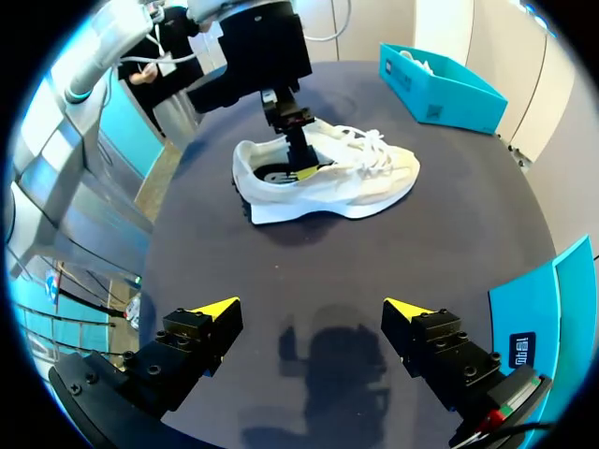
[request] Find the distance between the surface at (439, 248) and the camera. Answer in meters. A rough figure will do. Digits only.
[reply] 0.26
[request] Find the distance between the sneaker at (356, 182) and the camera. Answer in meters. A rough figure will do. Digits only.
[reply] 0.25
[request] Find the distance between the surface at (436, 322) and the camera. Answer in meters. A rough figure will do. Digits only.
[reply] 0.07
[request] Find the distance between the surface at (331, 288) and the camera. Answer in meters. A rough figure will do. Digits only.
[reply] 0.25
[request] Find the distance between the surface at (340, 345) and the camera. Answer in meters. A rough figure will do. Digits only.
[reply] 0.22
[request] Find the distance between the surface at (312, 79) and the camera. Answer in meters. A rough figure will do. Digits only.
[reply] 0.56
